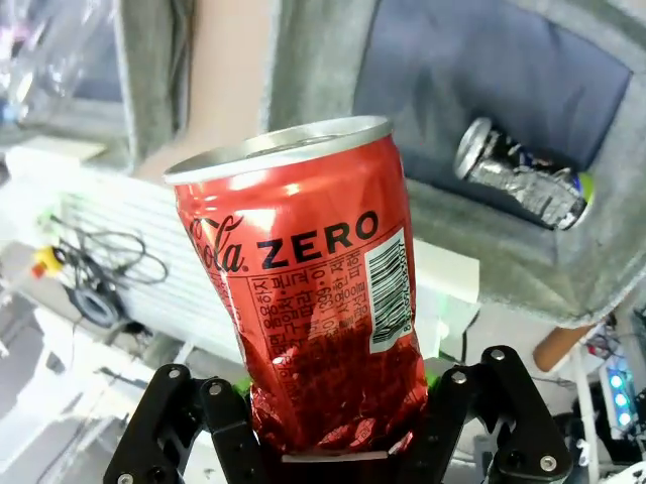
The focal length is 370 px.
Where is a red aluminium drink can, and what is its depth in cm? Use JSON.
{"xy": [295, 214], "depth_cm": 7.4}
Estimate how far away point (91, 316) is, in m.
0.85
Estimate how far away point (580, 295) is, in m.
0.25
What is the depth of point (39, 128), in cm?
33.3
